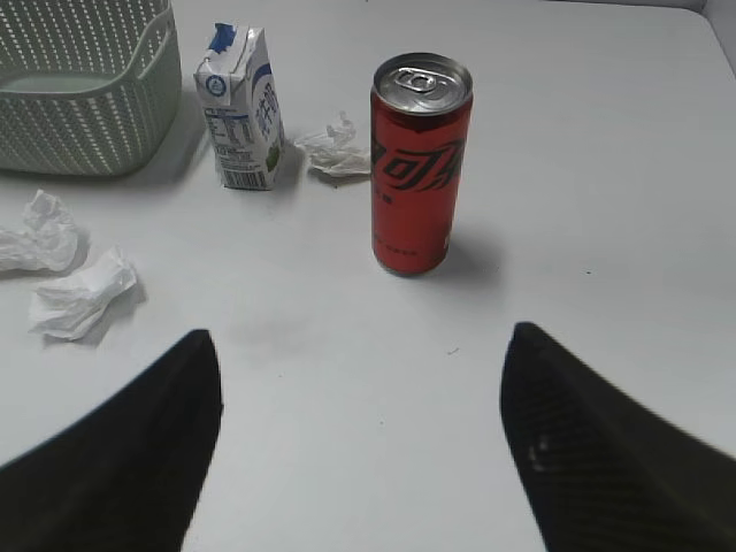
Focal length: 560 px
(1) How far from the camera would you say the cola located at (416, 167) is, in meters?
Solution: ~0.32 m
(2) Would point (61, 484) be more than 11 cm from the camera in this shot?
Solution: no
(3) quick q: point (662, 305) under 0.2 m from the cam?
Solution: no
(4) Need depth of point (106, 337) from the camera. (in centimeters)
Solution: ~37 cm
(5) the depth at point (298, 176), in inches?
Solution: ~18 in
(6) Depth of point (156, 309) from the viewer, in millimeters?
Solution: ~388 mm
